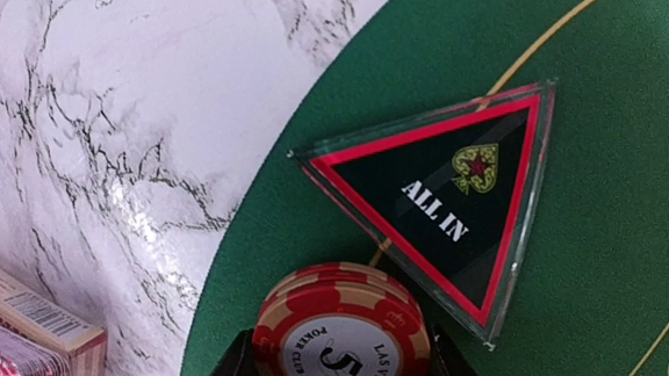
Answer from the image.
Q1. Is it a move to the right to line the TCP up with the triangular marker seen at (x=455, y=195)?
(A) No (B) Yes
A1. B

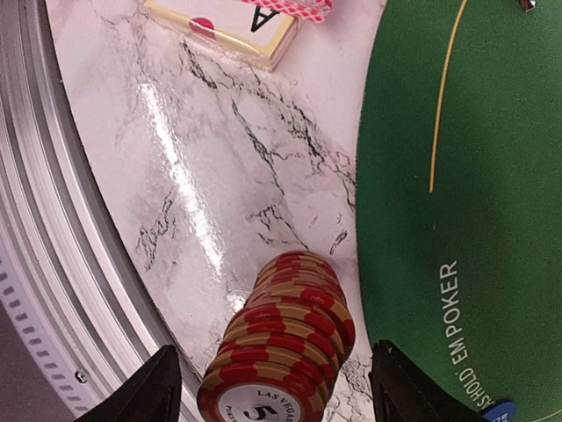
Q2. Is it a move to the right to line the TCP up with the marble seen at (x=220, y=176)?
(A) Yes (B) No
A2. B

